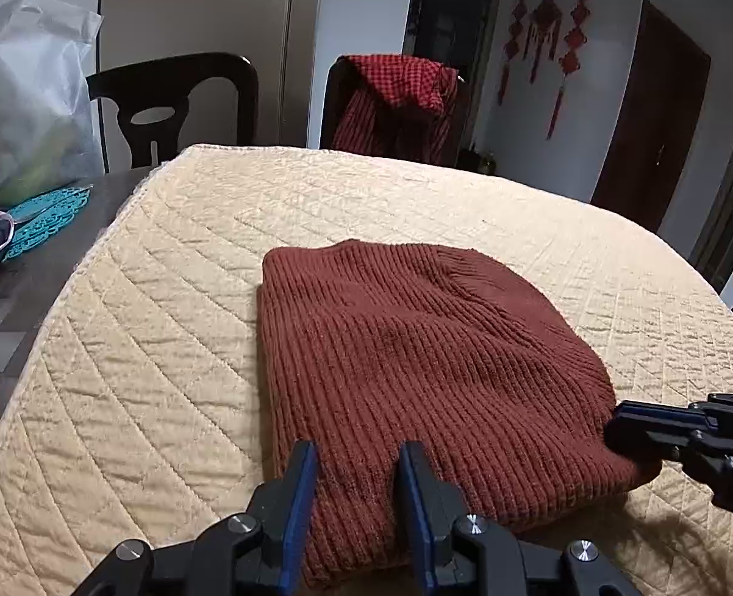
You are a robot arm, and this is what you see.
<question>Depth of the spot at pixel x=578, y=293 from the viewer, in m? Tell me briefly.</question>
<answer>Seen from the camera, the spot at pixel x=578, y=293 lies at a depth of 0.314 m.</answer>
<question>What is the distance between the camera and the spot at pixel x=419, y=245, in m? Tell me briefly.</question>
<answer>The spot at pixel x=419, y=245 is at a depth of 0.256 m.</answer>
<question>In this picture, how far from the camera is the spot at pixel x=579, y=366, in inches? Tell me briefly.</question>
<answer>The spot at pixel x=579, y=366 lies at roughly 6.7 in from the camera.</answer>
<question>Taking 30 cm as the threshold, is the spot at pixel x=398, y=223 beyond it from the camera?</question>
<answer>Yep</answer>
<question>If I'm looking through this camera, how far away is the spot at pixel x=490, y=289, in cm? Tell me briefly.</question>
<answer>The spot at pixel x=490, y=289 appears at a camera distance of 21.6 cm.</answer>
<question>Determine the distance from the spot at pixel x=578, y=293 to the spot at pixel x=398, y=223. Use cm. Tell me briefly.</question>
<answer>distance from the spot at pixel x=578, y=293 to the spot at pixel x=398, y=223 is roughly 18.5 cm</answer>
